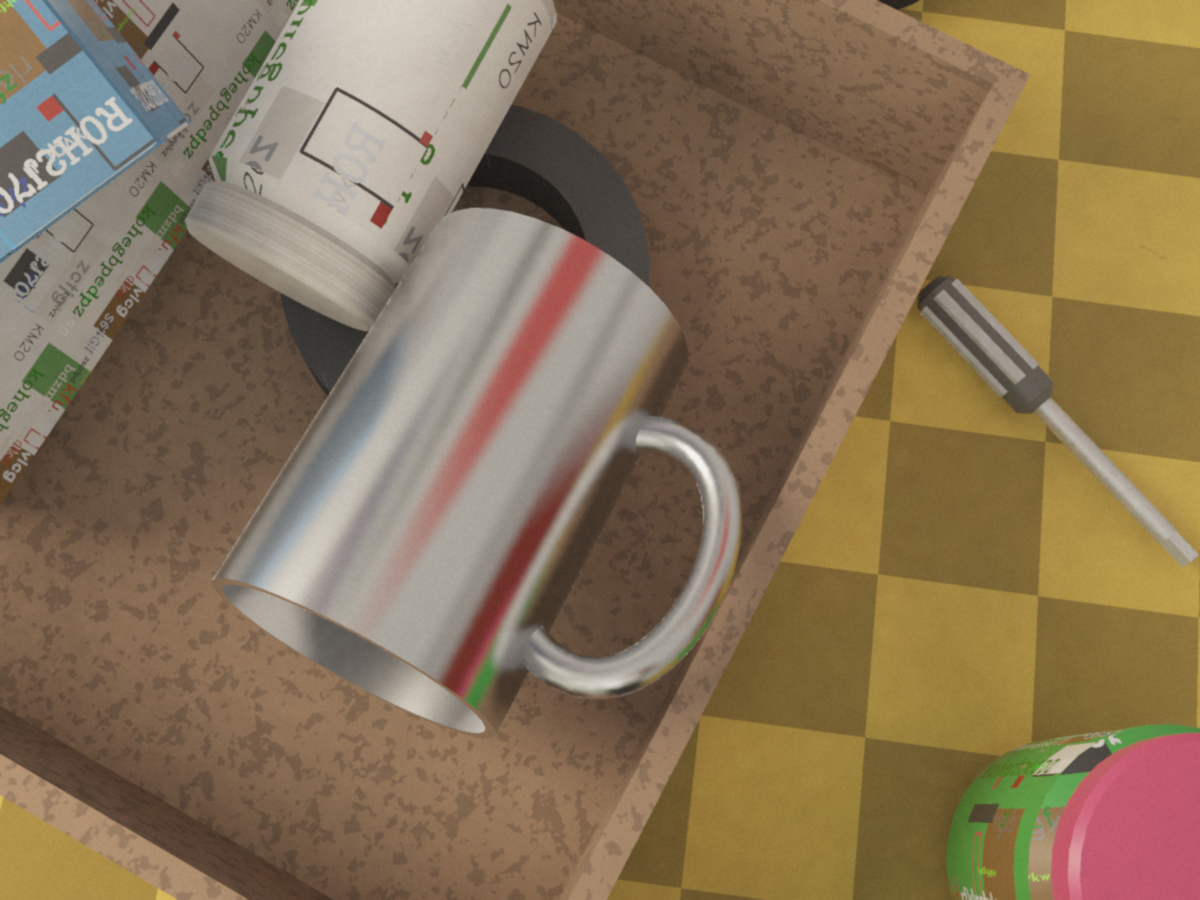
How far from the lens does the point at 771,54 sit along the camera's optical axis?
420 millimetres

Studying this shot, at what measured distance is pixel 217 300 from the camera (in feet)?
1.418

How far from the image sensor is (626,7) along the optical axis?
43.8 cm

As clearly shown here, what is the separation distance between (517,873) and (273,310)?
19.1 cm

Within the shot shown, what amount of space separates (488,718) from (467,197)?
0.197m

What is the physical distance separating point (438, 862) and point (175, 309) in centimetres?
19.2

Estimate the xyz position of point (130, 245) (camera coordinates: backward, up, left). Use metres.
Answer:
(-0.390, 0.059, 0.136)

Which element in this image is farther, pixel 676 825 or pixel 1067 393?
pixel 1067 393

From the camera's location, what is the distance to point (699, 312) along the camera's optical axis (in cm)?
43.5

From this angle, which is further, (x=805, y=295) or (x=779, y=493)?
(x=805, y=295)

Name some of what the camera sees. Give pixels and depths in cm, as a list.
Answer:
- screwdriver [1034, 396]: 41.9 cm

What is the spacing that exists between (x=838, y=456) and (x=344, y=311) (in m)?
0.163

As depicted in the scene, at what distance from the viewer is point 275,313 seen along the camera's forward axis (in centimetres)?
43.2

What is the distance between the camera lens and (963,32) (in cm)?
46.9

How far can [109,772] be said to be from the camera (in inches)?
15.29

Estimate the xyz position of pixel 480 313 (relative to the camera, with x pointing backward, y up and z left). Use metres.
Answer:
(-0.323, 0.033, 0.029)

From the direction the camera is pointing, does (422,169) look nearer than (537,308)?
No

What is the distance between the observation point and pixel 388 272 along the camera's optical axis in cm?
37.2
